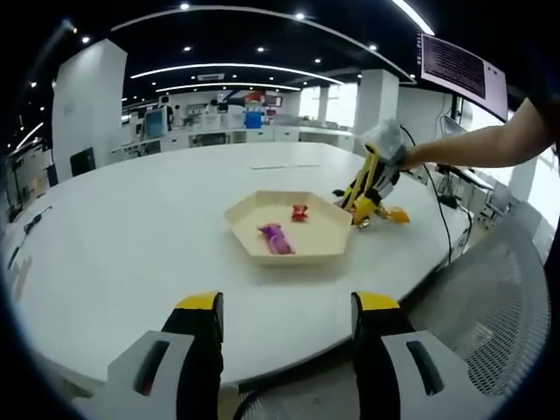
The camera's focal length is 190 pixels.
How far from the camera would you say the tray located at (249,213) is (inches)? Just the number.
13.9
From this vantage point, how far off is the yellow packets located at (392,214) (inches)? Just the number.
14.9
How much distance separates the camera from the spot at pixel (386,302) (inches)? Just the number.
3.4
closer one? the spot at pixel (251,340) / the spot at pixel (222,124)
spot at pixel (251,340)
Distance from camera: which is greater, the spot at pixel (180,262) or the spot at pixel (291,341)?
spot at pixel (180,262)
